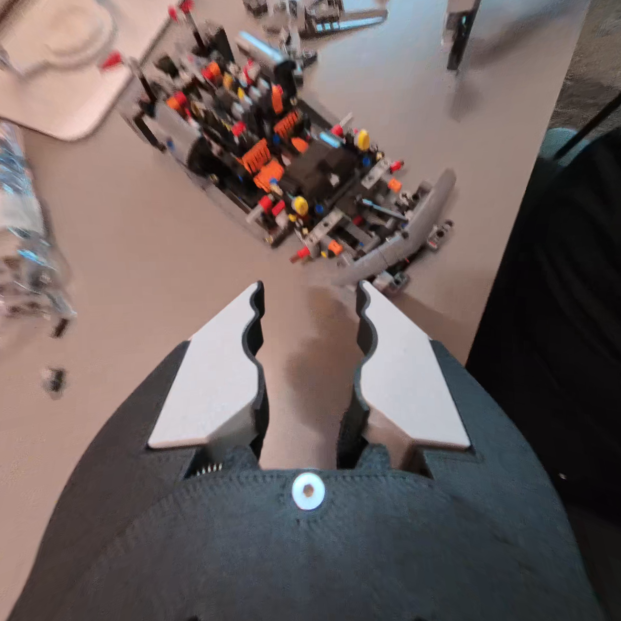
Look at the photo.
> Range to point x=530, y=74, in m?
0.226 m or so.
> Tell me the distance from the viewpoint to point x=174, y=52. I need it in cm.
Maybe 26.7 cm.
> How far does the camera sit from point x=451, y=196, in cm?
Approximately 21.0 cm.
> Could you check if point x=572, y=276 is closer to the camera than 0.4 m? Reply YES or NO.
YES.
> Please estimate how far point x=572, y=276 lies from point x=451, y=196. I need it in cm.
13.9 cm or so.
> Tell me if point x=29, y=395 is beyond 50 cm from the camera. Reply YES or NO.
NO.
